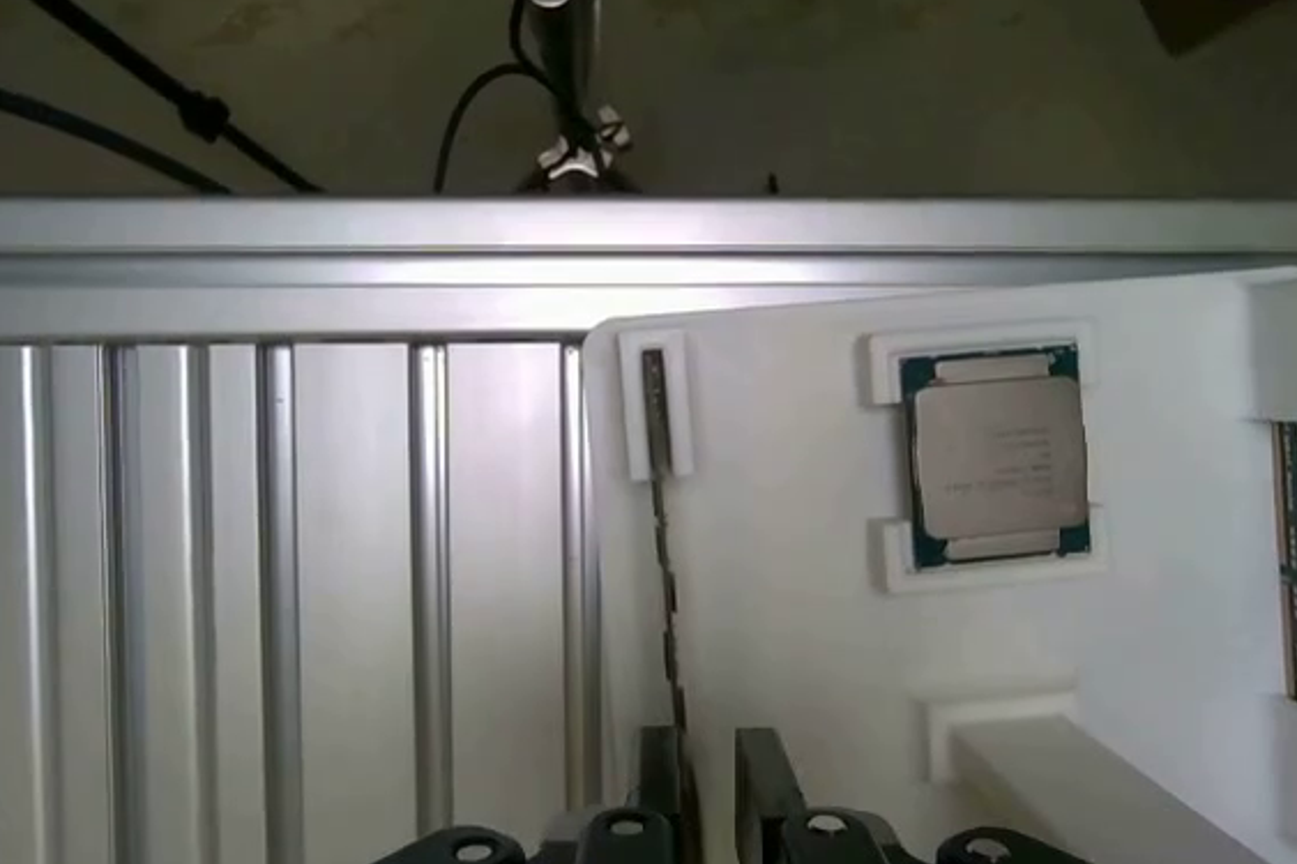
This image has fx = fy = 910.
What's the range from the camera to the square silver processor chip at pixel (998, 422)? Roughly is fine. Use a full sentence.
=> Looking through the camera, the square silver processor chip at pixel (998, 422) is about 22 cm away.
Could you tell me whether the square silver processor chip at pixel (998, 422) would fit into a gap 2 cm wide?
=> no
